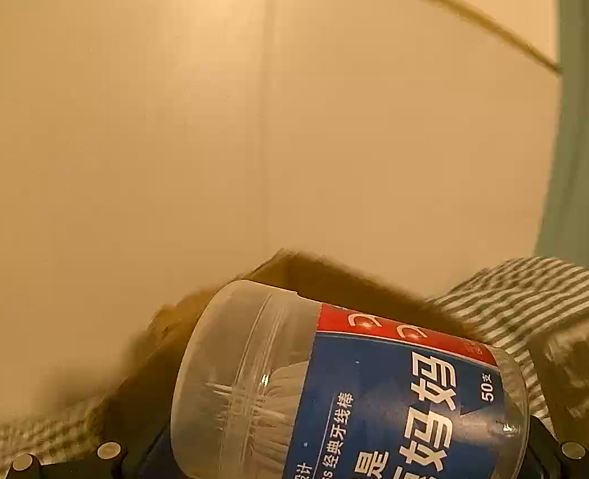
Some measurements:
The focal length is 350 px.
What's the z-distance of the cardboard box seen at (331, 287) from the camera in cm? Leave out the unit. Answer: 32.3
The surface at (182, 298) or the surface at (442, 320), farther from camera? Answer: surface at (182, 298)
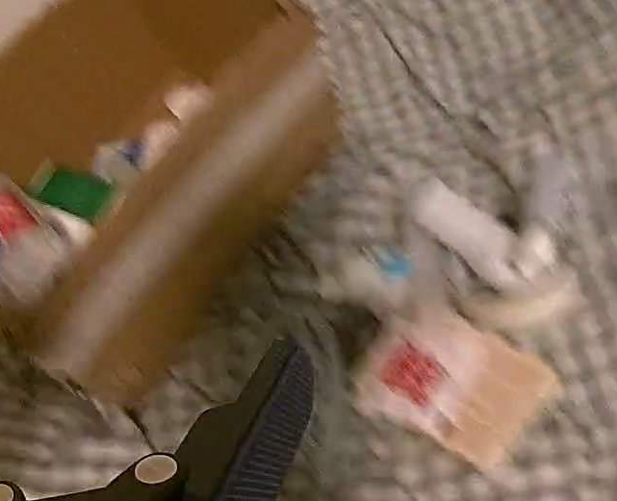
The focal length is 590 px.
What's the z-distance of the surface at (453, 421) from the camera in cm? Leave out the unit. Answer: 33.1
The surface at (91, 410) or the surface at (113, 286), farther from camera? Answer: surface at (91, 410)
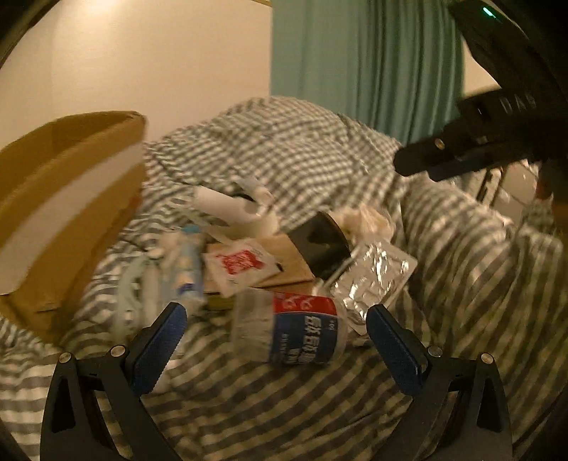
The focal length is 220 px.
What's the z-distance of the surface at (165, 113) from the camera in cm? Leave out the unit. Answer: 42.5
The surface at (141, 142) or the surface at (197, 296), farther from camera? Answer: surface at (141, 142)
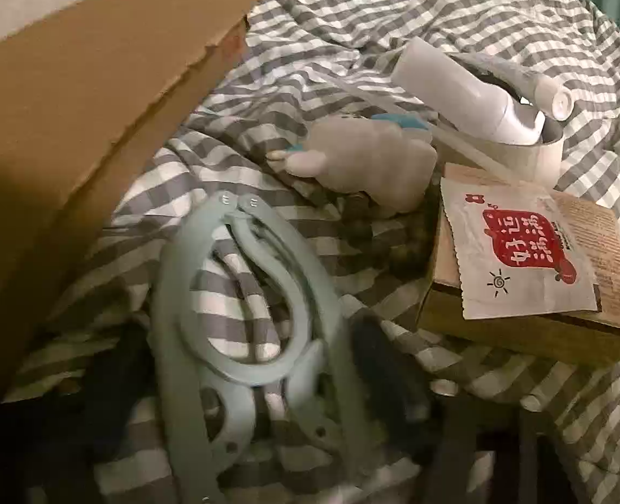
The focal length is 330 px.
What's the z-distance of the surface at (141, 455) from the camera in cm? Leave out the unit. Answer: 7.3
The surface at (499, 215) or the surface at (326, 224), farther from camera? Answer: surface at (326, 224)
